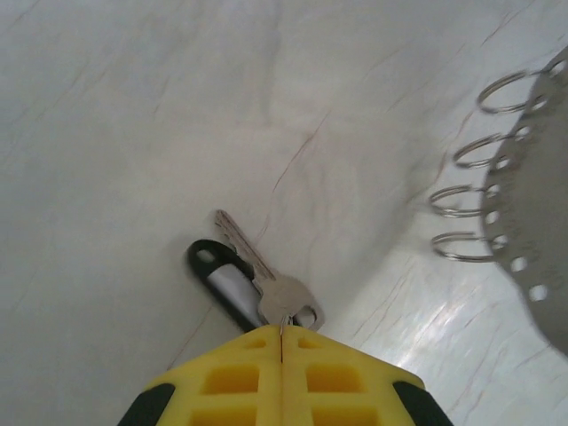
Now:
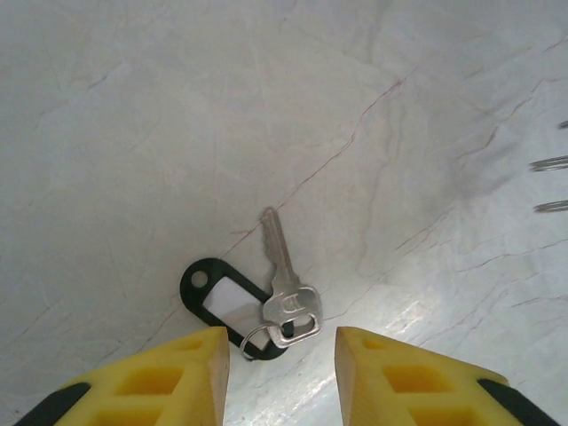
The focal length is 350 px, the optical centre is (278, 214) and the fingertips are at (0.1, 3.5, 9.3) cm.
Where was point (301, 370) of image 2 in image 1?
out of view
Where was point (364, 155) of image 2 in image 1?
[286, 238]
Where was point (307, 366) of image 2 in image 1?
out of view
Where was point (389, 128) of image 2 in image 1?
[310, 196]
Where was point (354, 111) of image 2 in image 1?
[263, 188]
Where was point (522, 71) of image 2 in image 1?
[458, 75]
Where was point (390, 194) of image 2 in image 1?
[330, 275]
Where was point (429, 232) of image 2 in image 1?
[389, 305]
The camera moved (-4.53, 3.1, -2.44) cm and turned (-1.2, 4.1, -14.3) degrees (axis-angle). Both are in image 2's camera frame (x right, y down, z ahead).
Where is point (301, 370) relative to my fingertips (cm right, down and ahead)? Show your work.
Same point in image 1: out of view, so can't triangulate
Estimated depth ≈ 13.7 cm
Right of the camera = (x − centre x) × depth / focal length = (301 − 278) × 13.7 / 350 = 0.9 cm
Down from the camera = (y − centre y) × depth / focal length = (370 − 214) × 13.7 / 350 = 6.1 cm
From the fingertips = (right, down, depth) − fingertips = (0.9, 6.1, 13.7) − (0.1, 3.5, 9.3) = (0.8, 2.6, 4.4) cm
Would closing now pinch that exact spot? no
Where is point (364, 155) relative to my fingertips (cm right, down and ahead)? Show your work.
Same point in image 1: (286, 238)
Lens distortion: small
With the camera's turn undone = (286, 238) rotated by (1.2, -4.1, 14.3) degrees = (256, 229)
Parallax in x = 256 − 364 = -108 px
Pixels from centre = 256 − 278 = -22 px
Depth = (focal length × move right − pixels from centre × move ahead) / parallax = (350 × (-4.53) − (-22) × (-2.44)) / (-108) = (-1585.5 − 53.68) / (-108) = -1639.18 / (-108) = 15.2 cm
Right of the camera = (x − centre x) × depth / focal length = (364 − 278) × 15.2 / 350 = 3.7 cm
Down from the camera = (y − centre y) × depth / focal length = (155 − 214) × 15.2 / 350 = -2.6 cm
From the fingertips = (right, down, depth) − fingertips = (3.7, -2.6, 15.2) − (0.1, 3.5, 9.3) = (3.6, -6.1, 5.9) cm
Would closing now pinch that exact spot? no
